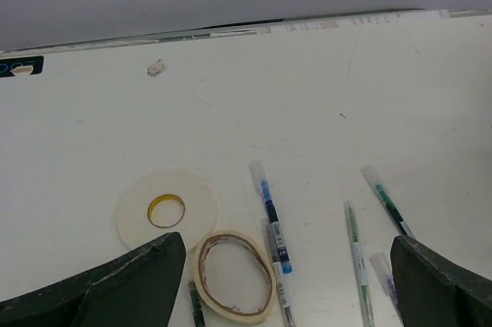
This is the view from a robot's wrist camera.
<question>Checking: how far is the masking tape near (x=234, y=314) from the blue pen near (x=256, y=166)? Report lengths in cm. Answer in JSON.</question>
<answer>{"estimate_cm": 17.9}</answer>
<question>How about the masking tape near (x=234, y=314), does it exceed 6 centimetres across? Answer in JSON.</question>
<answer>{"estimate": true}</answer>
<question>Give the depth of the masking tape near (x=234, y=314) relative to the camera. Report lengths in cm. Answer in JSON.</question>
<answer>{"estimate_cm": 37.0}</answer>
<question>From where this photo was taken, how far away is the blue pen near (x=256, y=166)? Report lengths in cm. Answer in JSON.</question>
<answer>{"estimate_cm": 46.3}</answer>
